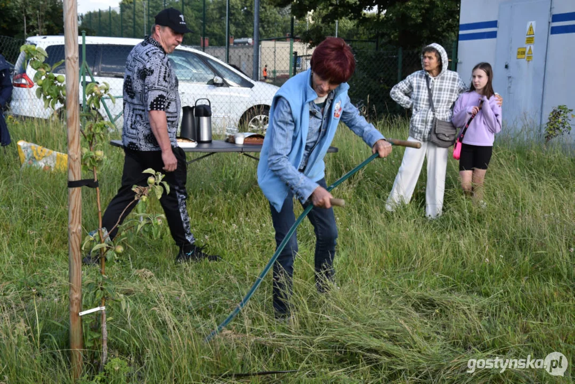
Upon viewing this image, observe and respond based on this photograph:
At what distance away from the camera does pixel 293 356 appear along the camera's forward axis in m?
2.96

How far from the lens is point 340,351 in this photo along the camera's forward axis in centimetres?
299

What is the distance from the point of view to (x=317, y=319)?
3.20 metres

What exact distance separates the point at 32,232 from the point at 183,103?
214 inches

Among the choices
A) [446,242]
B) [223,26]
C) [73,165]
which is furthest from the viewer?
[223,26]

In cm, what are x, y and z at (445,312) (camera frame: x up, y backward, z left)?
(-71, -348, -92)

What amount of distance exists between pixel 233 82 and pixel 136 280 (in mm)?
6747

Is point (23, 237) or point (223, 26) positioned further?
point (223, 26)

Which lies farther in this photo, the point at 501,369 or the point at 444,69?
the point at 444,69

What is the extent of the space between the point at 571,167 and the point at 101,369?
17.8 ft

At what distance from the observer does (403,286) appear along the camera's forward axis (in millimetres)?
3793

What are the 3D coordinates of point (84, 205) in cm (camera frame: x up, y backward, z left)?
(-12, -538, 184)

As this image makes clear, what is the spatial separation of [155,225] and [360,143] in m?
5.22

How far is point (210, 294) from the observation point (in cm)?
374

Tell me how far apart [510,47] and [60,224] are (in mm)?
7989

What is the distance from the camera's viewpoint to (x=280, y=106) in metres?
2.98

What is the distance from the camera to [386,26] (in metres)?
14.6

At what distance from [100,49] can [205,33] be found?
68.2 feet

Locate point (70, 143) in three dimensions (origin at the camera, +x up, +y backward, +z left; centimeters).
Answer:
(20, -250, 91)

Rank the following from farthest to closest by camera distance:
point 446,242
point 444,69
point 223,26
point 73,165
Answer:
point 223,26 > point 444,69 > point 446,242 > point 73,165

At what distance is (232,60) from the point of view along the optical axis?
39.4m

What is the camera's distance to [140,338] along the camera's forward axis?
115 inches
